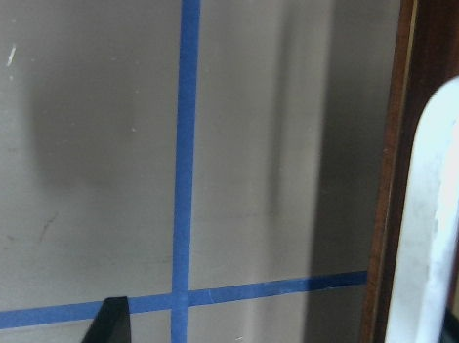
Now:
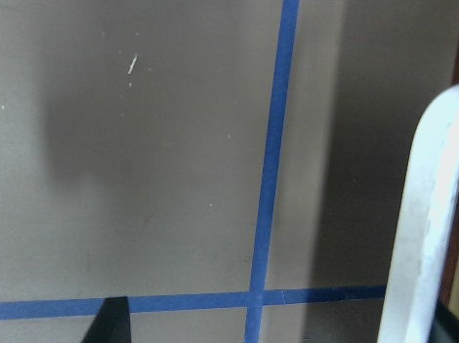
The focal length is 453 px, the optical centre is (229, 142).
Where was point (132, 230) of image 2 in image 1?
[30, 237]
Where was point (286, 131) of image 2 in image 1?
[199, 120]
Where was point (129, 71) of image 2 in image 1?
[8, 63]
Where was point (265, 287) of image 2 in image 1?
[189, 288]
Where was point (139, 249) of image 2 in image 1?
[40, 257]
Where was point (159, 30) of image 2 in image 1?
[40, 16]
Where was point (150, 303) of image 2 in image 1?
[60, 313]
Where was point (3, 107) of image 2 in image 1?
out of view
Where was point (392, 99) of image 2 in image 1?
[317, 80]
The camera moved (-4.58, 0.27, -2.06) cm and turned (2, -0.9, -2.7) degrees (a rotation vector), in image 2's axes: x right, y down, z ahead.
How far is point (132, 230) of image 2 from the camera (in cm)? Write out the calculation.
In image 1: (30, 237)
Lens distortion: small
With the camera's turn undone = (30, 237) rotated by (-2, 0.9, 2.7) degrees = (32, 244)
Parallax in x = 32 - 132 = -100 px
Pixels from centre = 32 - 229 = -197 px
Depth = (focal length × move right - pixels from centre × move ahead) / parallax = (453 × (-4.58) - (-197) × (-2.06)) / (-100) = (-2074.74 - 405.82) / (-100) = -2480.56 / (-100) = 24.8 cm
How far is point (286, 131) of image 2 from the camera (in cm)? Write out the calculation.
In image 1: (199, 120)
Lens distortion: small
With the camera's turn undone = (199, 120) rotated by (-2, 0.9, 2.7) degrees = (207, 135)
Parallax in x = 207 - 286 = -79 px
Pixels from centre = 207 - 229 = -22 px
Depth = (focal length × move right - pixels from centre × move ahead) / parallax = (453 × (-4.58) - (-22) × (-2.06)) / (-79) = (-2074.74 - 45.32) / (-79) = -2120.06 / (-79) = 26.8 cm
